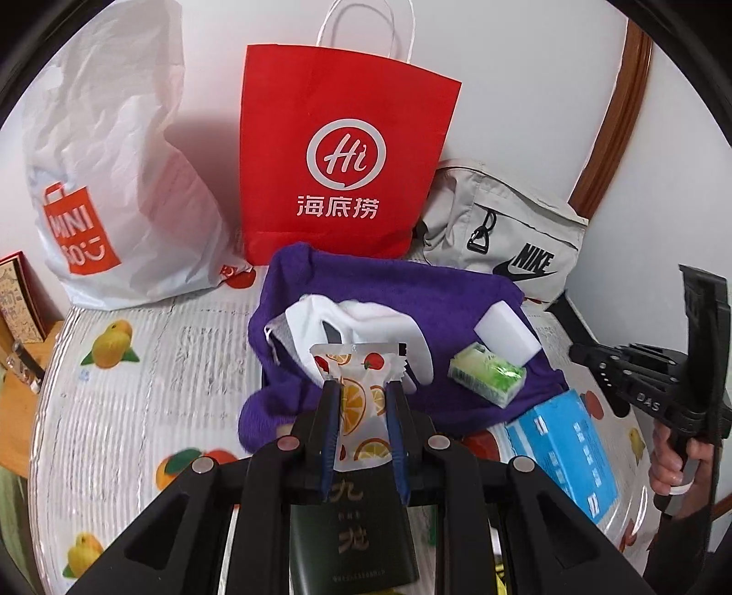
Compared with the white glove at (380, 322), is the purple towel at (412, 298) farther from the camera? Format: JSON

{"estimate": true}

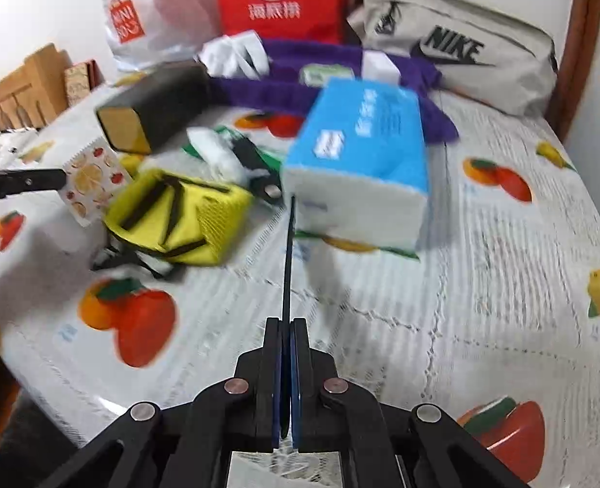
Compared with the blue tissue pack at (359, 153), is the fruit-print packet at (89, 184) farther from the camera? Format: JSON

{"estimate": true}

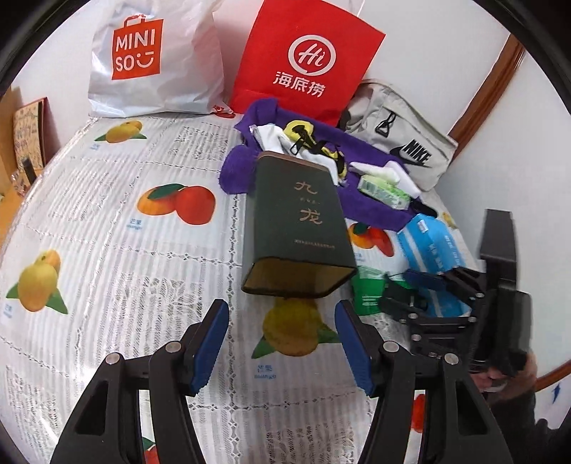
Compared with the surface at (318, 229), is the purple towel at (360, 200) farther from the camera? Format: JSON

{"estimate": true}

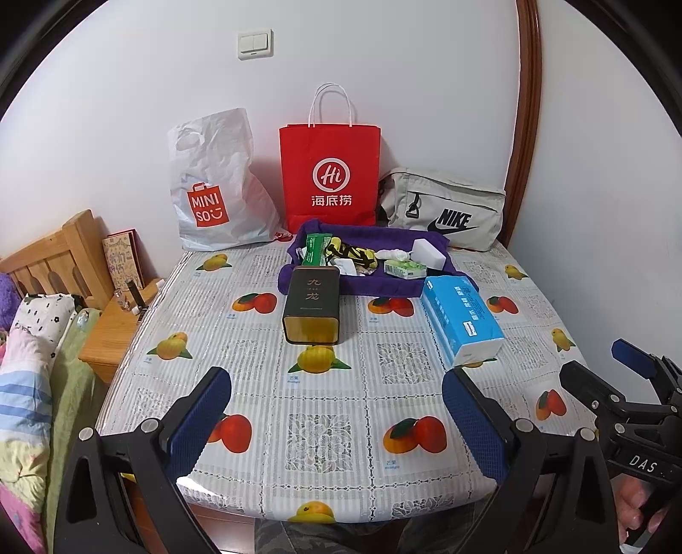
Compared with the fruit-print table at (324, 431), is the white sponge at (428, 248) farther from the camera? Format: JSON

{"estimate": true}

